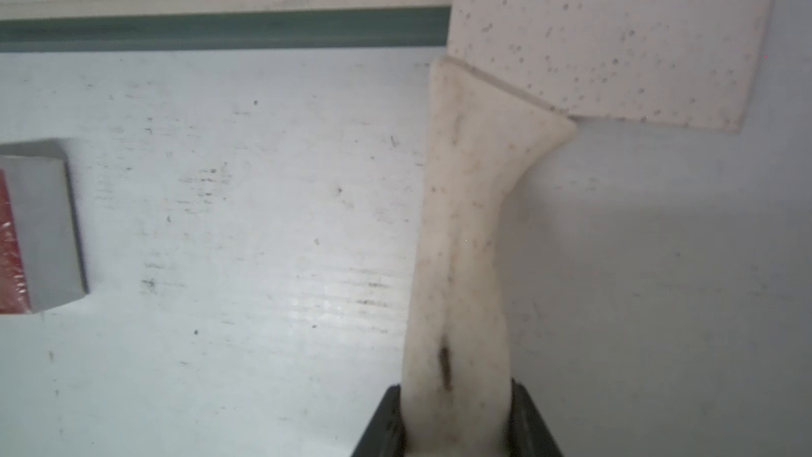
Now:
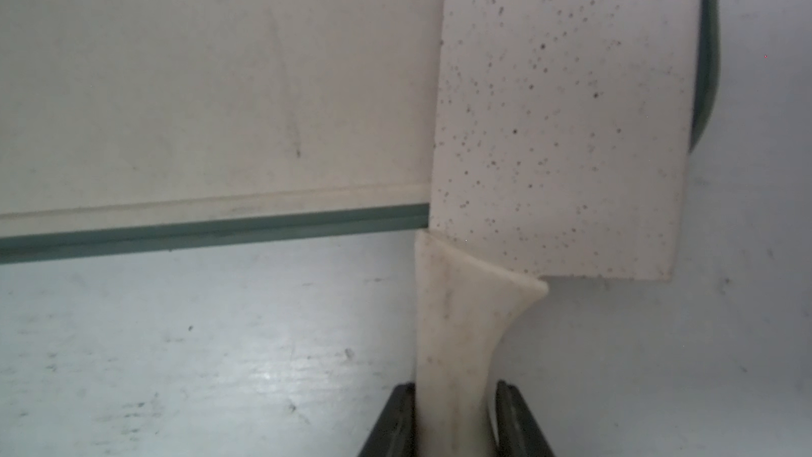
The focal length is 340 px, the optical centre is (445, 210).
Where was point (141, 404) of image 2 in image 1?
[213, 171]
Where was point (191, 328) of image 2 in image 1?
[256, 104]
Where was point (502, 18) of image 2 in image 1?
out of view
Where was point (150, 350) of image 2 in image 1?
[222, 121]
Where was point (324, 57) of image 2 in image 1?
out of view
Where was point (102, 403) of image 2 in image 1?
[184, 166]
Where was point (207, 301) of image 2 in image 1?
[270, 78]
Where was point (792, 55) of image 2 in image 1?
out of view
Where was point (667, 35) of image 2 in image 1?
out of view
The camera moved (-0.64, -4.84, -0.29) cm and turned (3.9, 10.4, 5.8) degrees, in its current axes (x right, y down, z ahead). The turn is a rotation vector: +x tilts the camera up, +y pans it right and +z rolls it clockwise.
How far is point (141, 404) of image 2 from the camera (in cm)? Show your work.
In image 1: (213, 171)
Lens distortion: small, but non-square pixels can throw off triangulation
Depth by eye: about 9.8 cm
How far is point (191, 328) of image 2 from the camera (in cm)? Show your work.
In image 1: (256, 104)
Lens distortion: small
Without the rotation = (256, 104) rotated by (-3.9, -10.4, -5.8) degrees = (159, 142)
Shift in y = 142 - 328 = -186 px
Pixels from centre = 142 - 210 = -68 px
Depth = (focal length * move down - pixels from centre * move ahead) / shift = (340 * (-4.84) - (-68) * (-0.29)) / (-186) = (-1645.6 - 19.72) / (-186) = -1665.32 / (-186) = 9.0 cm
